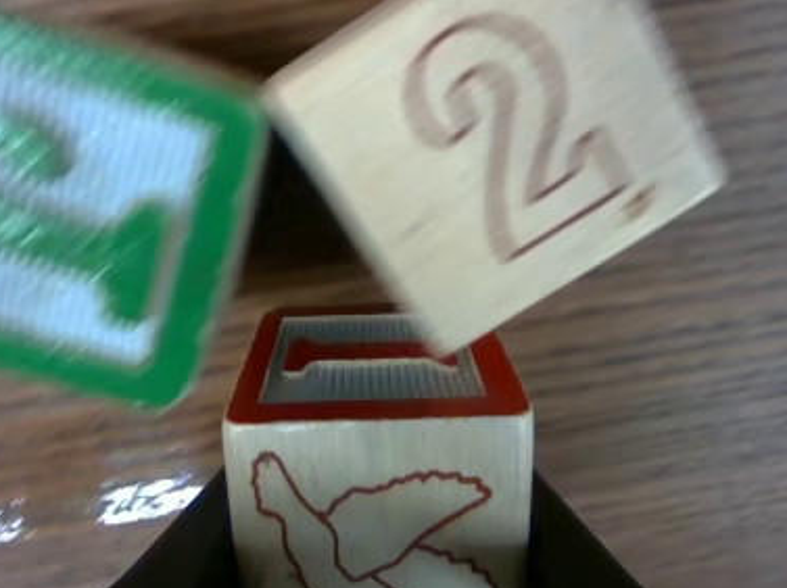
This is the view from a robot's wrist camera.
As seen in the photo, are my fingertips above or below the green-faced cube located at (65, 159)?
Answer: below
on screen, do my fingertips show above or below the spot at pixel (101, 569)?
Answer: above
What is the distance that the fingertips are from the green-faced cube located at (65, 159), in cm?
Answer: roughly 6.2 cm
